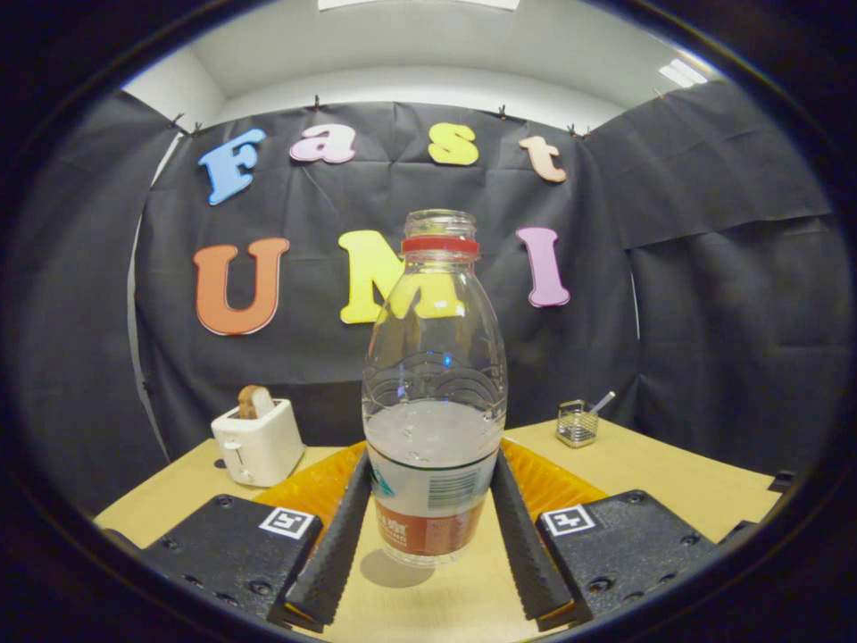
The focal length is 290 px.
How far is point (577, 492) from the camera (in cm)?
8.1
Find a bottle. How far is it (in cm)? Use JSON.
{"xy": [433, 396], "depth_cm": 9.8}
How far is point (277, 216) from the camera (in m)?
0.723
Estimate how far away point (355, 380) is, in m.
0.749
